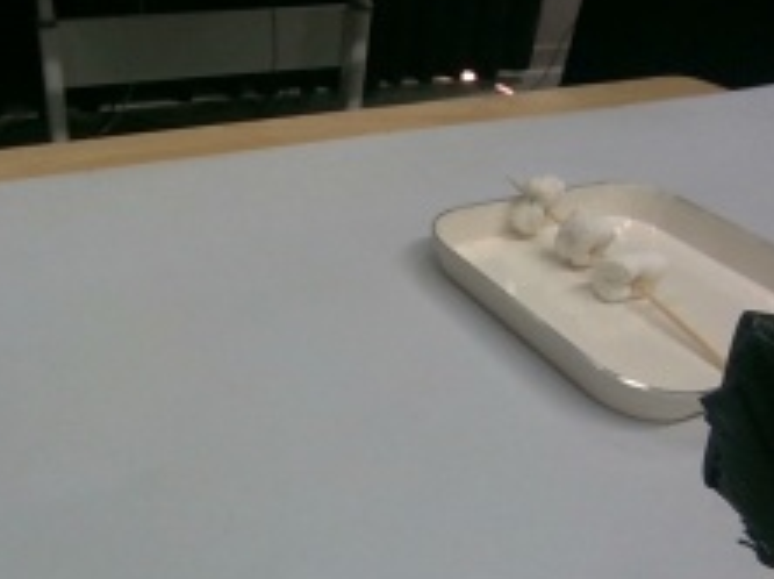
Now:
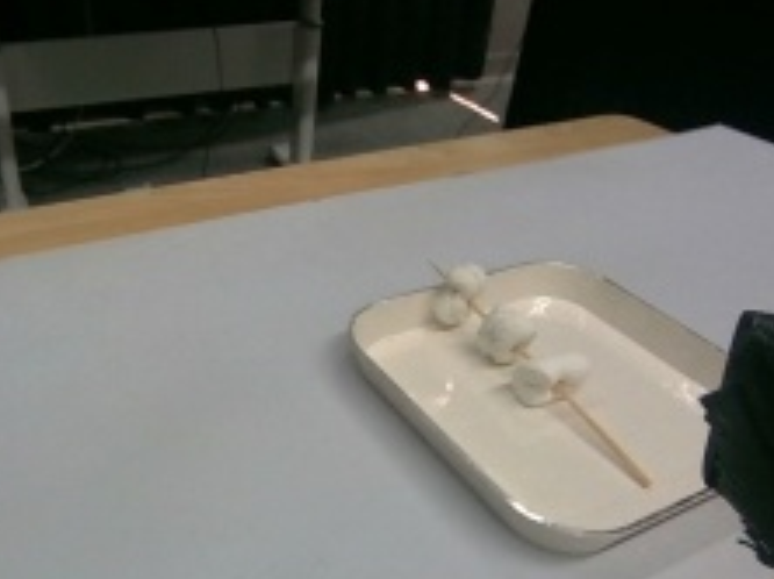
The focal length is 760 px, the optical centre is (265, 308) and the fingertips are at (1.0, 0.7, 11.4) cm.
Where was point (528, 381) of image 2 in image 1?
[606, 277]
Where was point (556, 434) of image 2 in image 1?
[635, 327]
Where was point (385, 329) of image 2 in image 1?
[466, 232]
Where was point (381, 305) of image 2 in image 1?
[461, 211]
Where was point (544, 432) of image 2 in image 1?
[622, 324]
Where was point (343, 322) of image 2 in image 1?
[422, 229]
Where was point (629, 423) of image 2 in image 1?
[707, 319]
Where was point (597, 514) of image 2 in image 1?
[681, 389]
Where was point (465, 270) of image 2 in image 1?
[543, 180]
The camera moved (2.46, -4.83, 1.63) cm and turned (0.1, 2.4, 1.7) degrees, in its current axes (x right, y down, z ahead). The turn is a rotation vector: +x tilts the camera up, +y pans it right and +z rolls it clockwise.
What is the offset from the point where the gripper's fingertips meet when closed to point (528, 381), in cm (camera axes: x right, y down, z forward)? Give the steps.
Match in image 1: (606, 277)
Lens distortion: small
Without the rotation = (606, 277) rotated by (-0.1, -2.4, -1.7) degrees = (567, 269)
Parallax in y = 269 - 381 = -112 px
Pixels from centre = 269 - 308 = -39 px
Depth = (focal length · move down - pixels from centre · move ahead) / parallax = (760 · (-4.83) - (-39) · 1.63) / (-112) = (-3670.8 - (-63.57)) / (-112) = -3607.23 / (-112) = 32.2 cm
Right of the camera = (x - centre x) · depth / focal length = (528 - 265) · 32.2 / 760 = 11.1 cm
Down from the camera = (y - centre y) · depth / focal length = (381 - 308) · 32.2 / 760 = 3.1 cm
Offset = (right, down, depth) - fingertips = (11.1, 3.1, 32.2) - (1.0, 0.7, 11.4) = (10.1, 2.4, 20.8) cm
Is that point where the fingertips would close? no
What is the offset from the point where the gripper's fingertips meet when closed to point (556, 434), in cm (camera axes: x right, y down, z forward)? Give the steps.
Match in image 1: (635, 327)
Lens distortion: small
Without the rotation = (635, 327) rotated by (-0.1, -2.4, -1.7) degrees = (597, 318)
Parallax in y = 318 - 434 = -116 px
Pixels from centre = 318 - 308 = 10 px
Depth = (focal length · move down - pixels from centre · move ahead) / parallax = (760 · (-4.83) - 10 · 1.63) / (-116) = (-3670.8 - 16.3) / (-116) = -3687.1 / (-116) = 31.8 cm
Right of the camera = (x - centre x) · depth / focal length = (556 - 265) · 31.8 / 760 = 12.2 cm
Down from the camera = (y - centre y) · depth / focal length = (434 - 308) · 31.8 / 760 = 5.3 cm
Offset = (right, down, depth) - fingertips = (12.2, 5.3, 31.8) - (1.0, 0.7, 11.4) = (11.2, 4.6, 20.4) cm
Is that point where the fingertips would close? no
